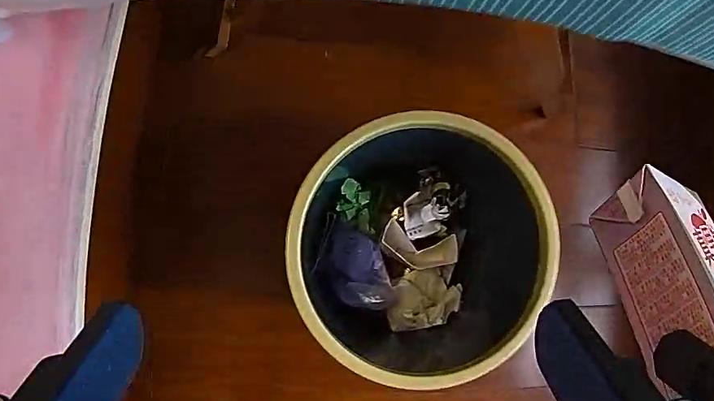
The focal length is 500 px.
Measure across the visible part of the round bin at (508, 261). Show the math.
Real span ≈ 23.9 cm
Edges: (357, 372), (486, 125)
Apparent span = √((486 - 357)² + (372 - 125)²) = 279 px
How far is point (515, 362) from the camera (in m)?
0.631
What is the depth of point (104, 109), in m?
0.375
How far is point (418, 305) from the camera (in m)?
0.547
